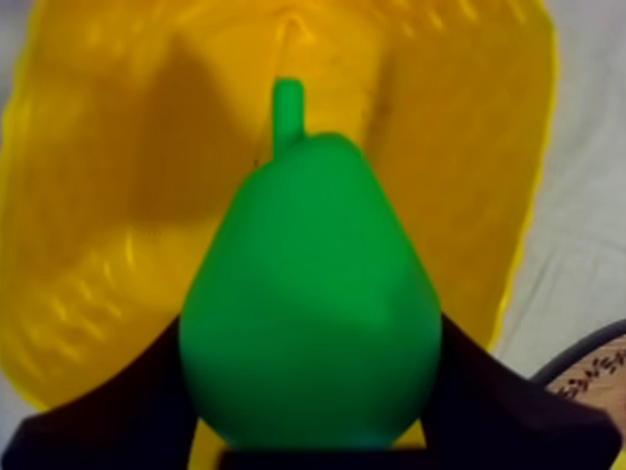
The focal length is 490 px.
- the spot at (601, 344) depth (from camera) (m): 0.317
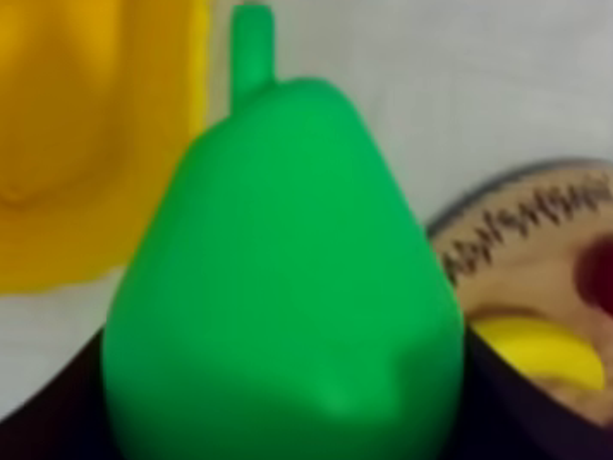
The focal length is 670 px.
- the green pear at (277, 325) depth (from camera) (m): 0.100
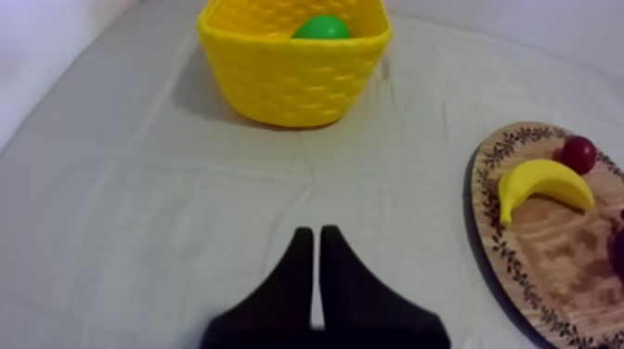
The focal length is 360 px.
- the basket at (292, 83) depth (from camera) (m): 0.329
